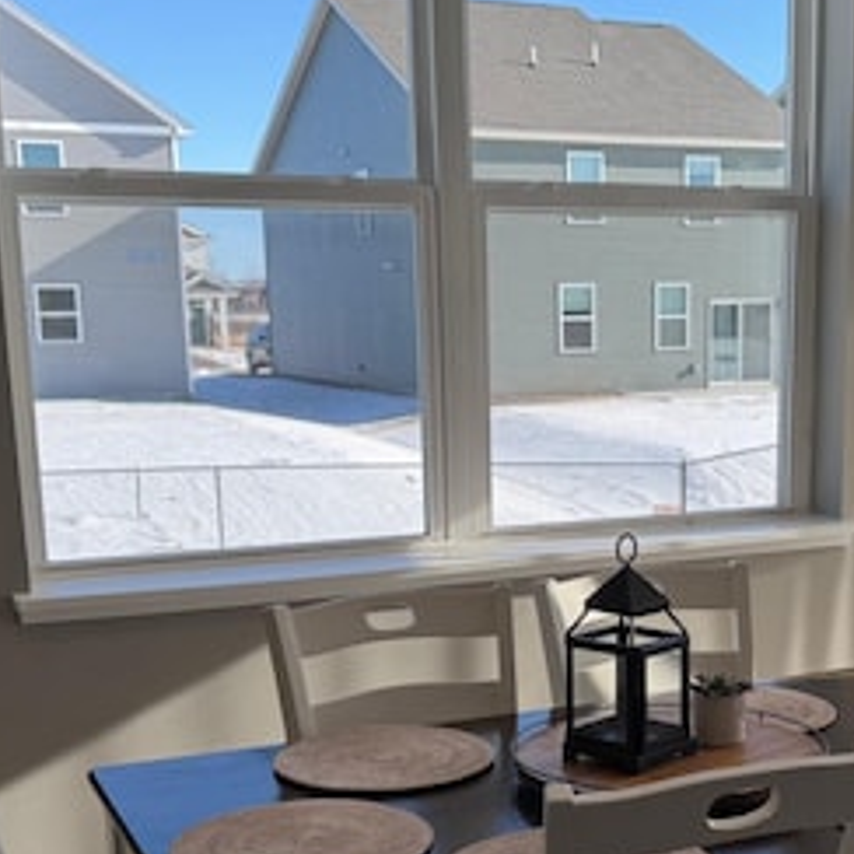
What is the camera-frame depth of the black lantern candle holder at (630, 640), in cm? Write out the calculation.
Edges: (630, 533), (630, 776)
Actual span across the line of sight ≈ 33.3 cm
Span in pixels = 776 − 533 = 243 px
Focal length ≈ 1500 px
Distance = focal length × actual span / span in pixels = 1500 × 33.3 / 243 = 205.6 cm
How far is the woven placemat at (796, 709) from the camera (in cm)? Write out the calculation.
Edges: (745, 697), (836, 719)
Actual span across the line of sight ≈ 15.0 cm
Span in pixels = √((836 − 745)² + (719 − 697)²) = 94 px
Distance = focal length × actual span / span in pixels = 1500 × 15.0 / 94 = 239.4 cm
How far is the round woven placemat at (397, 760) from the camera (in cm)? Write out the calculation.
Edges: (273, 761), (493, 760)
Actual span across the line of sight ≈ 31.7 cm
Span in pixels = √((493 − 273)² + (761 − 760)²) = 220 px
Distance = focal length × actual span / span in pixels = 1500 × 31.7 / 220 = 216.1 cm
